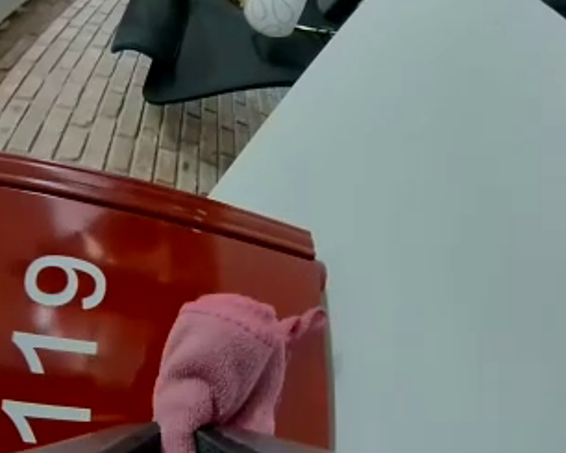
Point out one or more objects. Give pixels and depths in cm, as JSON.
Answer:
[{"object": "cloth", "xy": [215, 374], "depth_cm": 9.2}]

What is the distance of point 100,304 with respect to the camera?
0.320 ft

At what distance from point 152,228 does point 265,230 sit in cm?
7.4

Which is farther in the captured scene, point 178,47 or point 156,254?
point 178,47

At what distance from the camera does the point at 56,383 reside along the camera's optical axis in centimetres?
7.0

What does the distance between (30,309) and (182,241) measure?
8.2 centimetres

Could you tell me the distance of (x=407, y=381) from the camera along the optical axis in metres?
0.146

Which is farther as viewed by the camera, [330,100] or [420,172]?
[330,100]

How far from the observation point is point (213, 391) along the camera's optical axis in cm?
9.0

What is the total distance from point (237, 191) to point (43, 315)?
0.320 meters

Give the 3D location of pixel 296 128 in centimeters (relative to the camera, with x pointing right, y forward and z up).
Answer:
(1.7, 30.8, 10.3)

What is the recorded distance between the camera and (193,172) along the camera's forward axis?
74.1 cm

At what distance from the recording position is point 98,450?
2.06 inches

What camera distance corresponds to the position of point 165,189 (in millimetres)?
150

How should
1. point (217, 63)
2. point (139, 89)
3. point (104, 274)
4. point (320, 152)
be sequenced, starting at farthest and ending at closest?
1. point (139, 89)
2. point (217, 63)
3. point (320, 152)
4. point (104, 274)

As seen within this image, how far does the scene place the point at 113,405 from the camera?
0.080 meters

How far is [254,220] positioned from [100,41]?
1110 mm

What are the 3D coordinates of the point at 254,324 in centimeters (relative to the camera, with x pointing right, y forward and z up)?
(-1.0, 10.5, -3.8)
